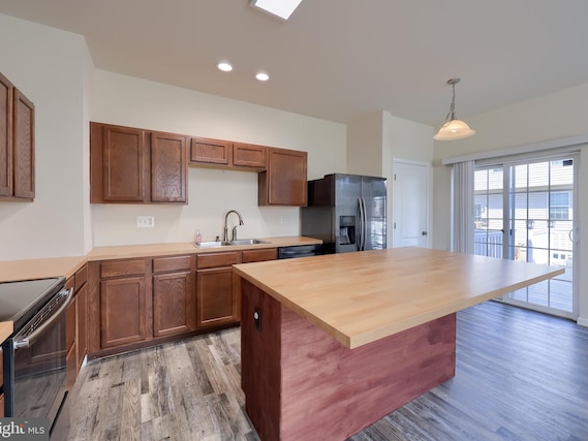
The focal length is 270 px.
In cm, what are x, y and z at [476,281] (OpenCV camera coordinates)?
(99, 33, 139)

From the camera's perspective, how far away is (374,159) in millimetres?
3934

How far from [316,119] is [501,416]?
3984 millimetres

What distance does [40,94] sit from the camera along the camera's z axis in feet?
7.45

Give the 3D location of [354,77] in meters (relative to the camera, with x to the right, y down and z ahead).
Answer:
(0.69, -1.59, 2.95)

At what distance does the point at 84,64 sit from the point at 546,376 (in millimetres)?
4619

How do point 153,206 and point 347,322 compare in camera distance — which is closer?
point 347,322

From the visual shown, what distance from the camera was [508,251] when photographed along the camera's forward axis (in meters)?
3.66

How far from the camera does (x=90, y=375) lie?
2231 millimetres

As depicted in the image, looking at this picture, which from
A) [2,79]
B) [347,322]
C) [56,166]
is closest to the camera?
[347,322]

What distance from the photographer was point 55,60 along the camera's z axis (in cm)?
232

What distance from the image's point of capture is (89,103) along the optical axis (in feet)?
8.81

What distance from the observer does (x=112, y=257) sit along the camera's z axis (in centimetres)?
243

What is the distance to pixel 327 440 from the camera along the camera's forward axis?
146cm

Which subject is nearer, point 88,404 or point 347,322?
point 347,322

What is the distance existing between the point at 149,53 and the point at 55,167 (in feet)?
4.32

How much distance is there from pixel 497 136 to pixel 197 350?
466 cm

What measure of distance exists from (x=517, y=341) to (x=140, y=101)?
4.75 metres

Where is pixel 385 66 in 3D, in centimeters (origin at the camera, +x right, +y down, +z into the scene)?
(96, -158, 270)

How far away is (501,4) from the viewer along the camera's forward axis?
1841 millimetres

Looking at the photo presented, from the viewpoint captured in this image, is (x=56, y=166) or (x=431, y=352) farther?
(x=56, y=166)

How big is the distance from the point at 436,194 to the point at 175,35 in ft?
14.0

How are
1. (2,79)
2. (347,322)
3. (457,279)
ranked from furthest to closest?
(2,79) → (457,279) → (347,322)
